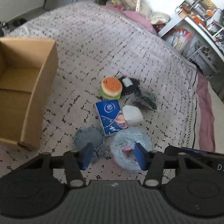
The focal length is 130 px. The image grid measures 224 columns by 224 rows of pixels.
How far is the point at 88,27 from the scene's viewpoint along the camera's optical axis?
414 mm

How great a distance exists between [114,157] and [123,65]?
0.274 m

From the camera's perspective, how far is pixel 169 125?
13.81 inches

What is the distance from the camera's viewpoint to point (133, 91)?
1.038ft

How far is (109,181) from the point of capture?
61 millimetres

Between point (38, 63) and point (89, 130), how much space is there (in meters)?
0.197

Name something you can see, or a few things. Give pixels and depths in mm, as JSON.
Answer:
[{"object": "white foam block", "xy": [132, 115], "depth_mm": 278}, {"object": "blue tissue pack", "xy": [110, 117], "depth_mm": 261}, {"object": "burger toy", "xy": [111, 88], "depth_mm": 279}]

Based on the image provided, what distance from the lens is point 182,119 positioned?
0.381m

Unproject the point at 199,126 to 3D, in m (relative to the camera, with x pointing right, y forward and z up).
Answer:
(0.341, 0.417, -0.057)

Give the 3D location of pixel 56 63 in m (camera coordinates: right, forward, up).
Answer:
(-0.120, 0.242, 0.105)

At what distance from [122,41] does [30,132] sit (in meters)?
0.447

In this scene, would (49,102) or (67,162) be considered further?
(49,102)

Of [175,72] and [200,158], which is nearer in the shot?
[200,158]

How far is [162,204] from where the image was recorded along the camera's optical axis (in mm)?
42

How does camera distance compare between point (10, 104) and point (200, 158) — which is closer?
point (200, 158)

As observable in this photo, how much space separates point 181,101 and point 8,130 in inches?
20.32

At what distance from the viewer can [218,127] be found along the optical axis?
1.683 feet

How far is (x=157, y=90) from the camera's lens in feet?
1.238
